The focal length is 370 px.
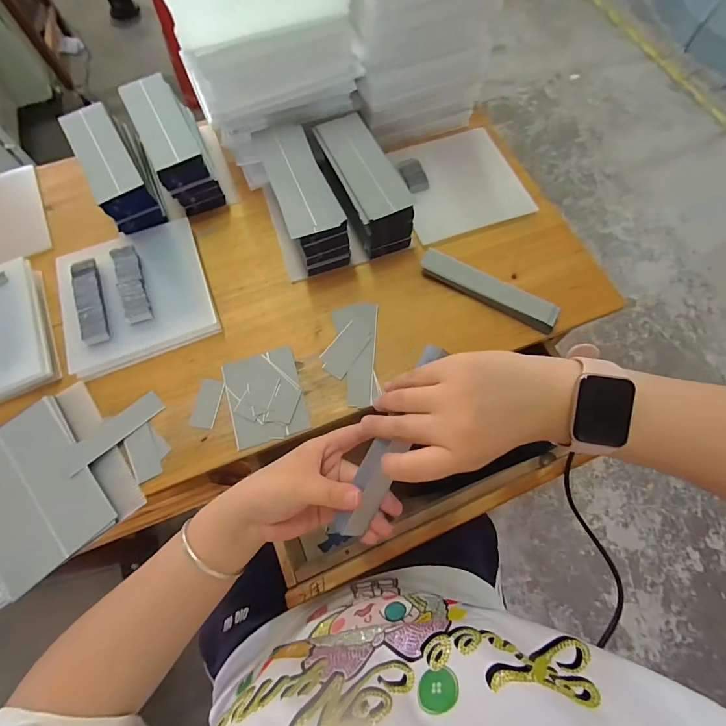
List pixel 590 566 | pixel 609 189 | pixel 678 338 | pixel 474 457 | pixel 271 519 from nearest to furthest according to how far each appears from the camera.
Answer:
1. pixel 474 457
2. pixel 271 519
3. pixel 590 566
4. pixel 678 338
5. pixel 609 189

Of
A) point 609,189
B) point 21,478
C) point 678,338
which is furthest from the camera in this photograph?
point 609,189

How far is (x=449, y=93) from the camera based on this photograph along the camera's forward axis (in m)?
0.49

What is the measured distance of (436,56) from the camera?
44.3cm

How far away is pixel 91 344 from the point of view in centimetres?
39.6

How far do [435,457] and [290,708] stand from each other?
0.543ft

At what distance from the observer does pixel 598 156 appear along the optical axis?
1636mm

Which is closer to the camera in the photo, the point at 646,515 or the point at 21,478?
the point at 21,478

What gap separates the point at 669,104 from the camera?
1.74m

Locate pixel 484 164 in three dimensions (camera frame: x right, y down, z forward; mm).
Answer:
(168, -274, 515)

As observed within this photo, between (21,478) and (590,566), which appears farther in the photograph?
(590,566)

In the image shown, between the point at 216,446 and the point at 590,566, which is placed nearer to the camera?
the point at 216,446

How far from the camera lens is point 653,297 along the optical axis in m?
1.31

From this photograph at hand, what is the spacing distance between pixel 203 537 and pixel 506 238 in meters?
0.45

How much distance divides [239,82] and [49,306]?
1.084ft

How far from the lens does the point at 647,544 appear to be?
3.421 ft

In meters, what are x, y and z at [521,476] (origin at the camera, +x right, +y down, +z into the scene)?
(0.183, 0.132, 0.431)

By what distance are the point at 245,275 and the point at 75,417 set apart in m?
0.23

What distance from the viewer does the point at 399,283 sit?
445 millimetres

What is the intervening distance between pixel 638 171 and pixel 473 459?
2.03 meters

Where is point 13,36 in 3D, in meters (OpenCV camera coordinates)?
(-1.384, -1.297, 1.480)

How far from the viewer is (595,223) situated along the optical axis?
147.2cm

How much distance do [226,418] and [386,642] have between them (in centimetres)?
24.6
